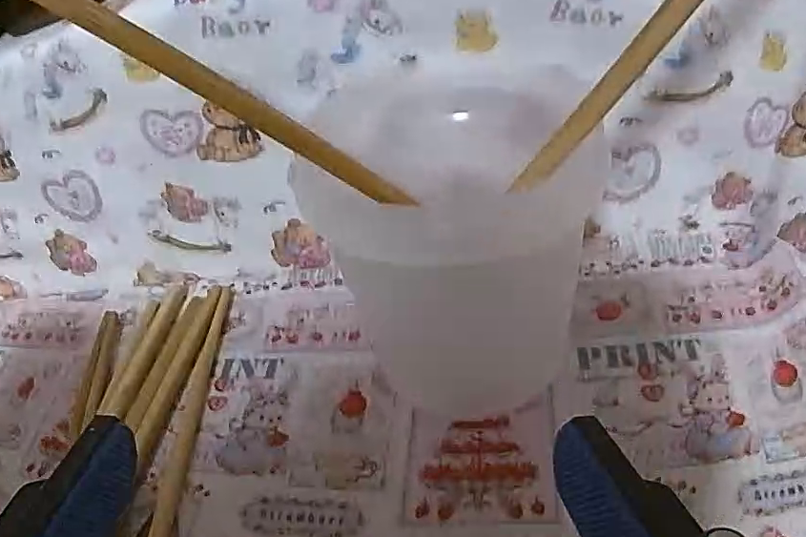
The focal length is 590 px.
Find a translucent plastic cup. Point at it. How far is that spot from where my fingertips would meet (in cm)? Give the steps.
Where the fingertips would meet: pixel (351, 422), depth ≈ 12.9 cm
Translucent plastic cup: pixel (460, 283), depth ≈ 15.0 cm
Forward = object depth - fingertip depth = 15.0 - 12.9 = 2.1 cm
Right of the fingertips ≈ 2.8 cm
Down from the fingertips ≈ -3.1 cm
Distance = sqrt(forward^2 + right^2 + down^2) = sqrt(2.1^2 + 2.8^2 + (-3.1)^2) = 4.7 cm
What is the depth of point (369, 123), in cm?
20.9
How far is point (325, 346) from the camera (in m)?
0.251
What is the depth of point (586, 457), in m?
0.095
